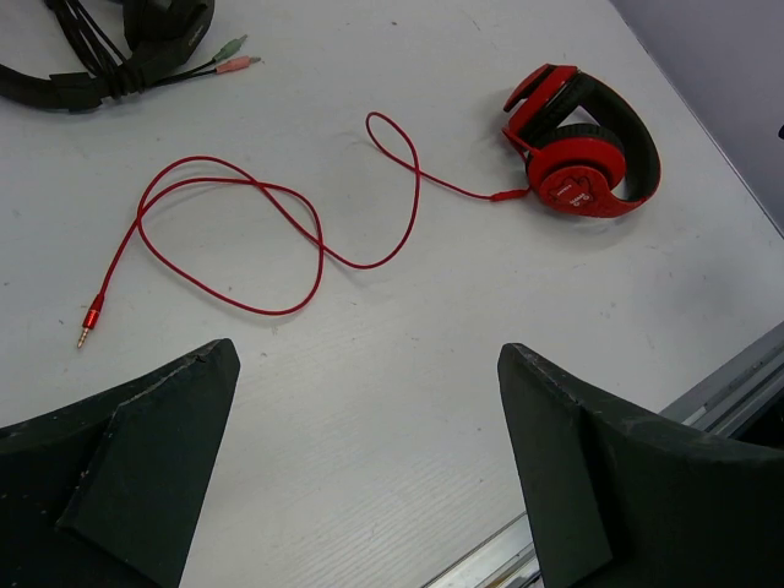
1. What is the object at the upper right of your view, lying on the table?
A pair of headphones
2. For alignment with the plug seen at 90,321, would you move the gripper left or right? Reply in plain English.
Left, no doubt.
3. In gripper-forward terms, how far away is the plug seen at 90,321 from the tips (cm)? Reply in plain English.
Around 10.3 centimeters to go.
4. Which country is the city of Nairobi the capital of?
Nairobi is the capital of Kenya.
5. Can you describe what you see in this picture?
Two black gripper fingers reach over a pale work surface holding a pair of headphones with a long looping cable, with part of another headset at the top left.
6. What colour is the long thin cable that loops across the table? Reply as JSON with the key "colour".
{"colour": "red"}
